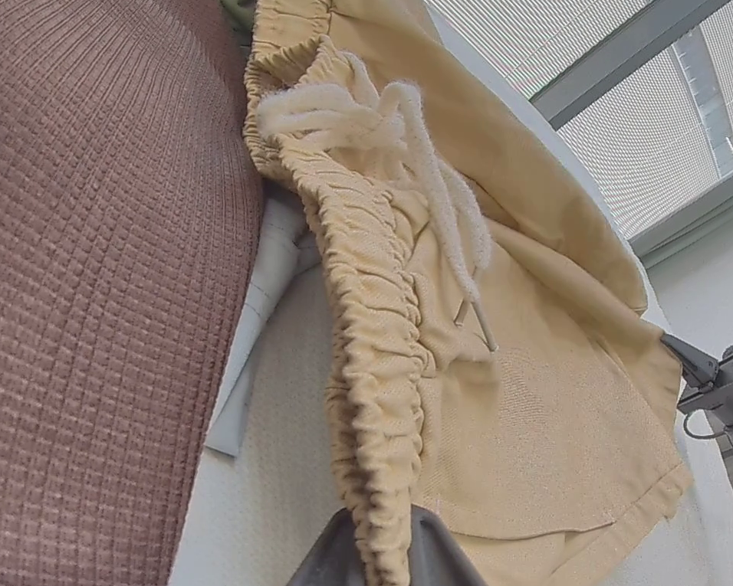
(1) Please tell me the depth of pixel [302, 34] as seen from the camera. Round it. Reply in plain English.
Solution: Along the camera's viewing axis, pixel [302, 34] is 13cm out.
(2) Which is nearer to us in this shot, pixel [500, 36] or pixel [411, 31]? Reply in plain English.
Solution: From the camera's viewpoint, the closer of pixel [500, 36] and pixel [411, 31] is pixel [411, 31].
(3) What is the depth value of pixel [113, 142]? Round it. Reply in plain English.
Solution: The distance between the lens and pixel [113, 142] is 7cm.
